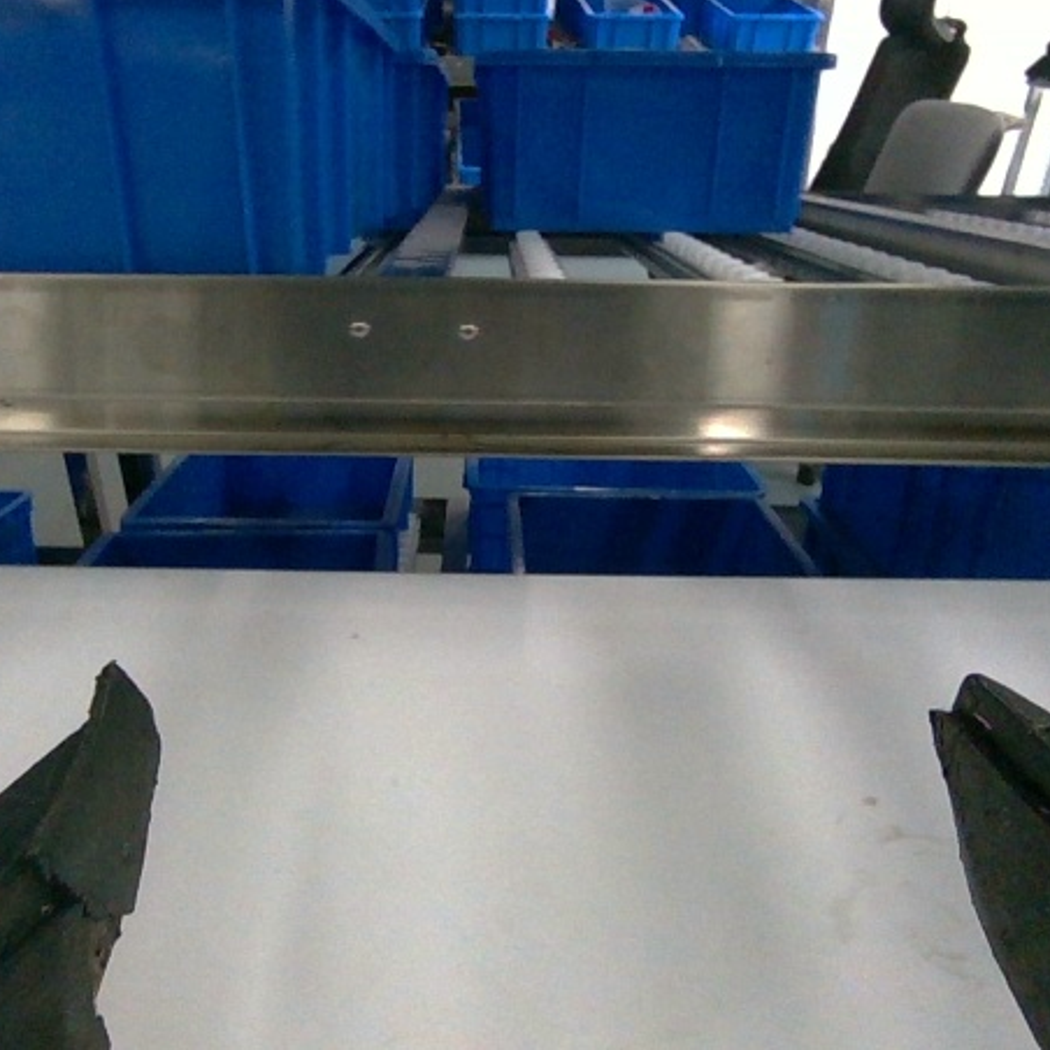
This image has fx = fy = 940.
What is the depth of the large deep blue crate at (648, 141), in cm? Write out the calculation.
Actual size ≈ 31.6 cm
Opposite edges: (486, 141), (809, 141)
Size in the image = 809 - 486 = 323 px
Depth = focal length * actual size / size in the image = 940 * 31.6 / 323 = 92.0 cm
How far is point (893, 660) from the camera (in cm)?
52.2
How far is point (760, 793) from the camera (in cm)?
43.5
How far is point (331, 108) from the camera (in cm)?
56.0
